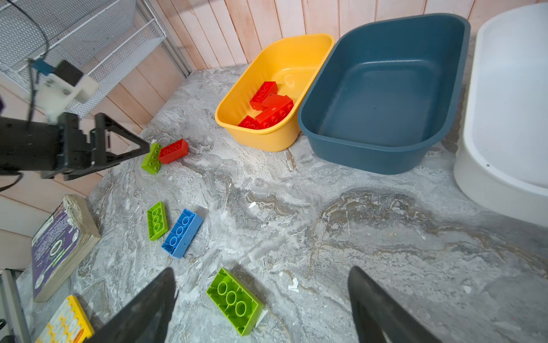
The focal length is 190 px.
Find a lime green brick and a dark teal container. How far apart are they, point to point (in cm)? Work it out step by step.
Lime green brick: pixel (151, 165), depth ≈ 44.1 cm
Dark teal container: pixel (377, 109), depth ≈ 30.7 cm
Offset across the image ≈ 44.9 cm
Depth offset = 44.1 - 30.7 = 13.4 cm
Distance = √(offset across the image² + depth offset²) = √(44.9² + 13.4²) = 46.9 cm
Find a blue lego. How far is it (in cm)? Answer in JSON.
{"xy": [175, 244], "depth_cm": 29.6}
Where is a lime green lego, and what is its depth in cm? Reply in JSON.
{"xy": [157, 218], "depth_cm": 35.9}
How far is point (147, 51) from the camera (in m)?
0.583
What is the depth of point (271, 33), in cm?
52.2
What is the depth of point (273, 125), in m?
0.324
